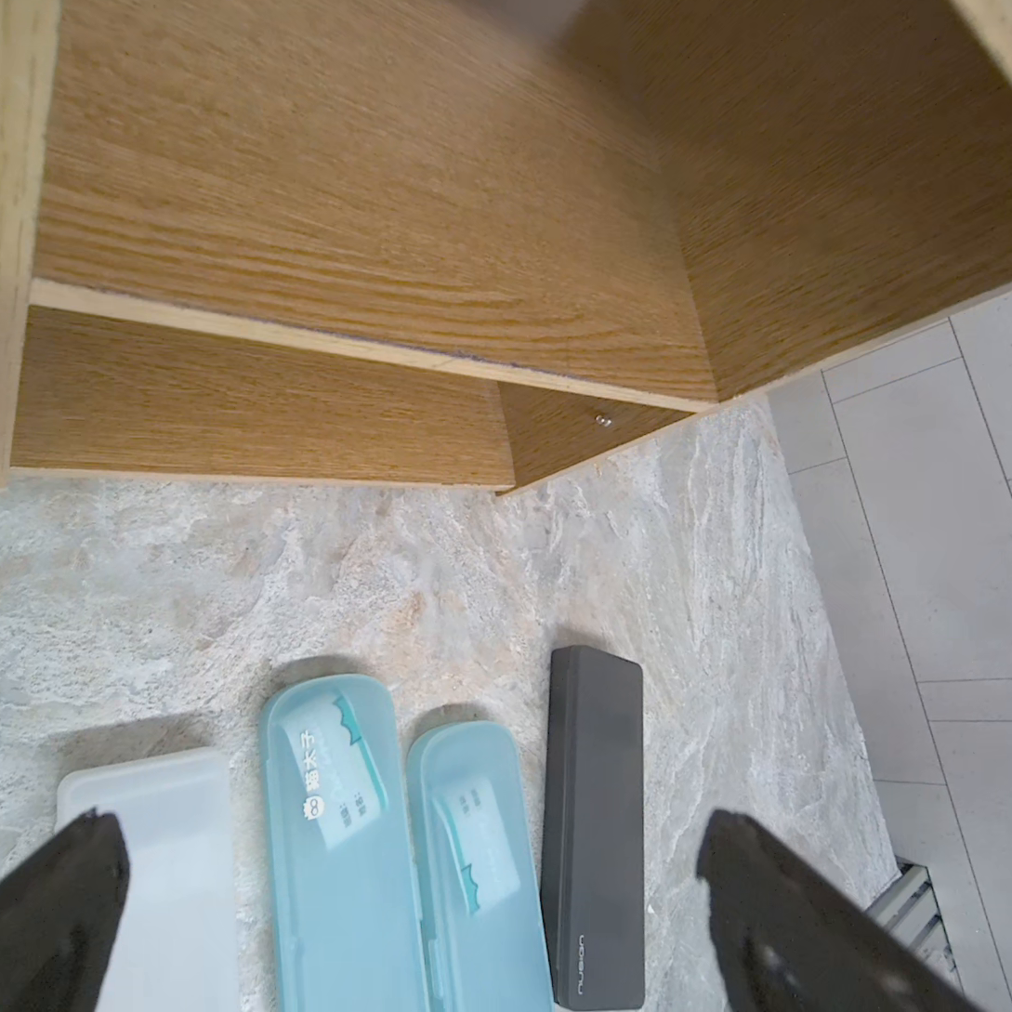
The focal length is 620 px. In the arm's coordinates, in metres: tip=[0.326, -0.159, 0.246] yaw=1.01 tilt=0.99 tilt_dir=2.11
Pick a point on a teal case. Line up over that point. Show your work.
Teal case: at (469, 812)
Spot straight below the gripper: (132, 774)
Gap right in the picture ≈ 0.185 m
Gap up in the picture ≈ -0.023 m
Picture right, in the arm's axes = (cos(yaw), sin(yaw)) = (cos(1.01), sin(1.01)) = (0.532, 0.847)
Picture up, in the arm's axes = (-sin(yaw), cos(yaw)) = (-0.847, 0.532)
Move = gap right × picture right + gap up × picture up = 0.185 × (0.532, 0.847) + (-0.023) × (-0.847, 0.532) = (0.118, 0.144) m
New position = tip + move = (0.326, -0.159) + (0.118, 0.144) = (0.444, -0.015) m
Distance to move = √(0.118² + 0.144²) = 0.186 m
Already lined up (within 0.02 m)? 0.186 ≥ 0.02, so no
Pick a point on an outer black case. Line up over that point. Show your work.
Outer black case: at (593, 828)
Spot straight below the gripper: (132, 774)
Gap right in the picture ≈ 0.275 m
Gap up in the picture ≈ -0.037 m
Picture right, in the arm's axes = (cos(yaw), sin(yaw)) = (cos(1.01), sin(1.01)) = (0.532, 0.847)
Picture up, in the arm's axes = (-sin(yaw), cos(yaw)) = (-0.847, 0.532)
Move = gap right × picture right + gap up × picture up = 0.275 × (0.532, 0.847) + (-0.037) × (-0.847, 0.532) = (0.178, 0.213) m
New position = tip + move = (0.326, -0.159) + (0.178, 0.213) = (0.504, 0.054) m
Distance to move = √(0.178² + 0.213²) = 0.278 m
Already lined up (within 0.02 m)? 0.278 ≥ 0.02, so no
